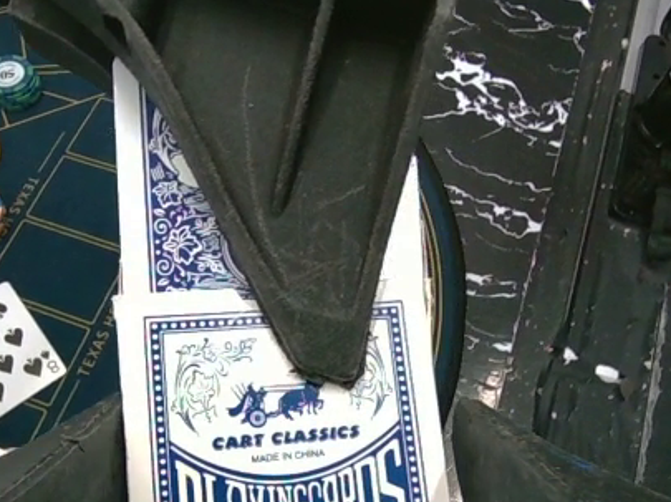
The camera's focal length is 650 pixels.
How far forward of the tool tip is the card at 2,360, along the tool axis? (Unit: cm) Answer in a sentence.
Measured along the approach axis, the fingertips are short of the card at 2,360 by 18.8cm.
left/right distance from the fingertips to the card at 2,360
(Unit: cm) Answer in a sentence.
The left/right displacement of the card at 2,360 relative to the tool tip is 20.6cm to the left.
